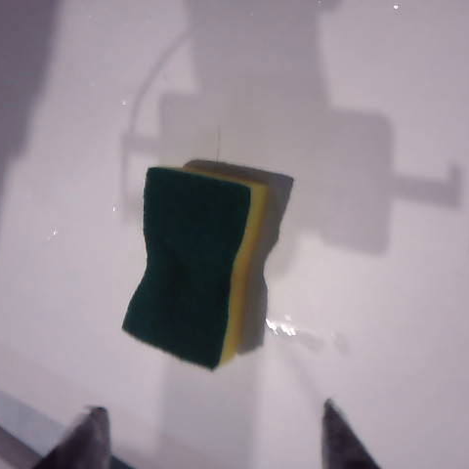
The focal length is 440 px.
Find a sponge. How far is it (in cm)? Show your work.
Location: (204, 217)
Endpoints: (147, 258), (247, 277)
Apparent size = sqrt((247 - 147)^2 + (277 - 258)^2) = 102 px
Real size: about 5.6 cm
Distance = focal length * real size / apparent size = 440 * 5.6 / 102 = 24.2 cm
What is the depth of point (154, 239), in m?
0.241
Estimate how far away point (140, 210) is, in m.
0.287
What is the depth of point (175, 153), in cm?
27.5
